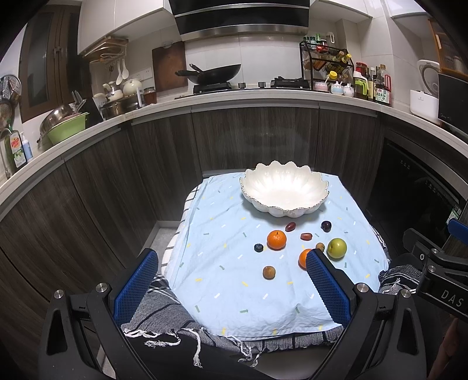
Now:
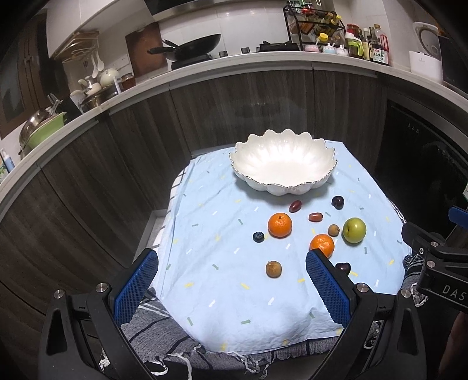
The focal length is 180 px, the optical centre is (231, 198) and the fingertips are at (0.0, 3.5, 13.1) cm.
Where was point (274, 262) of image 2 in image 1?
[270, 267]
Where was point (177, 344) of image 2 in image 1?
[188, 323]
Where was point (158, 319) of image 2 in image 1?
[172, 302]
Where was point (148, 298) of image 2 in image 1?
[164, 286]
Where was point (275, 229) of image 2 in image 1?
[272, 242]
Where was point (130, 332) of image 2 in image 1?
[148, 310]
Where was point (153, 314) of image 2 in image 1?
[168, 298]
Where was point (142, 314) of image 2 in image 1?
[159, 297]
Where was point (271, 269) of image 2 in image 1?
[267, 272]
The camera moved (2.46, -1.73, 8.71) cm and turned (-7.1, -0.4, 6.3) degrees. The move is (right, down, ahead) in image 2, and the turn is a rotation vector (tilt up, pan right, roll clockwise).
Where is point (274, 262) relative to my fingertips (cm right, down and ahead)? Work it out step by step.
Match in image 1: (270, 267)
Lens distortion: small
Without the rotation = (270, 267) rotated by (7.1, 0.4, -6.3) degrees = (276, 238)
Shift in y = 238 - 262 = -24 px
Pixels from centre = 238 - 198 = 40 px
Depth = (focal length × move down - pixels from centre × move ahead) / shift = (180 × (-1.73) - 40 × 8.71) / (-24) = (-311.4 - 348.4) / (-24) = -659.8 / (-24) = 27.5 cm
Right of the camera ≈ 6.9 cm
Down from the camera ≈ 10.4 cm
From the fingertips = (right, down, depth) - fingertips = (6.9, 10.4, 27.5) - (0.0, 3.5, 13.1) = (6.9, 6.9, 14.4) cm
Would closing now pinch that exact spot? no
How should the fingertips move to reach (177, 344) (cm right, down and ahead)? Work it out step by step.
Match in image 1: (188, 323)
Lens distortion: too large to triangulate
Estimated depth ≈ 17.5 cm
Right of the camera ≈ -7.2 cm
Down from the camera ≈ 19.6 cm
From the fingertips = (right, down, depth) - fingertips = (-7.2, 19.6, 17.5) - (0.0, 3.5, 13.1) = (-7.2, 16.1, 4.4) cm
Would closing now pinch that exact spot? no
